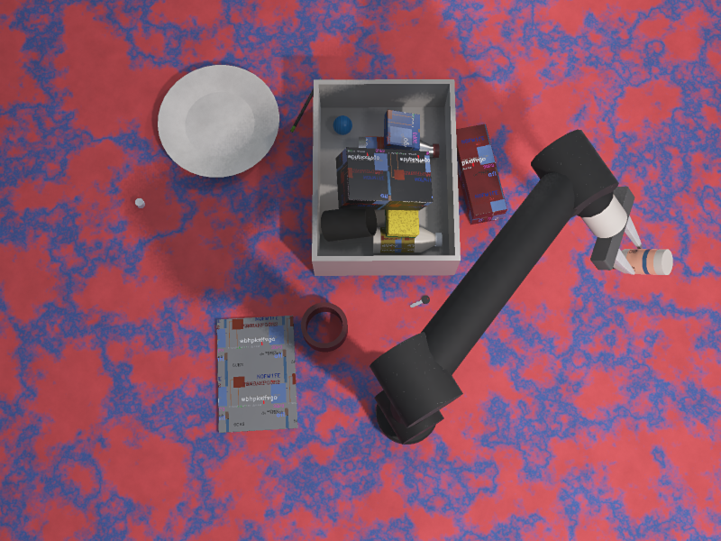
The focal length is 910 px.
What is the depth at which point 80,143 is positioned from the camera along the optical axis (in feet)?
6.674

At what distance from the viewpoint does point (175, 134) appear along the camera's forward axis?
79.83 inches

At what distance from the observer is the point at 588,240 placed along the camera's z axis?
6.488ft

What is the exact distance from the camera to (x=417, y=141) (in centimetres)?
193.5

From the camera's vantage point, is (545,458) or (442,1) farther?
(442,1)

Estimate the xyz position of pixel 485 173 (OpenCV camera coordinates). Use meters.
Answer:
(0.267, -0.207, 1.948)

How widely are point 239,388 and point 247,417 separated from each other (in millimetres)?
64

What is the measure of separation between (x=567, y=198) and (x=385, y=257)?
1.701 feet

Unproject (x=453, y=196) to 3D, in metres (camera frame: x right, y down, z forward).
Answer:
(0.192, -0.153, 1.877)

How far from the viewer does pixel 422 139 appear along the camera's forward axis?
203.4 centimetres

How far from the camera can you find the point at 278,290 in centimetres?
194.9

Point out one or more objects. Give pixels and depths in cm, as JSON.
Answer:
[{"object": "mug", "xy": [348, 224], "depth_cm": 188.4}, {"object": "bottle", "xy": [648, 261], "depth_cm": 159.3}]

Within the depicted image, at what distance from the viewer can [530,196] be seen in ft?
4.669

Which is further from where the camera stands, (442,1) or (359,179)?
(442,1)

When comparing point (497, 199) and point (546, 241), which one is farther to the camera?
point (497, 199)

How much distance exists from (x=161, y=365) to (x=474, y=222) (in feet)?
2.399

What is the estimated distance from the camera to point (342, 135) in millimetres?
2036

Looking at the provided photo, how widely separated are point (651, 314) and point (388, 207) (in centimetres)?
60.5
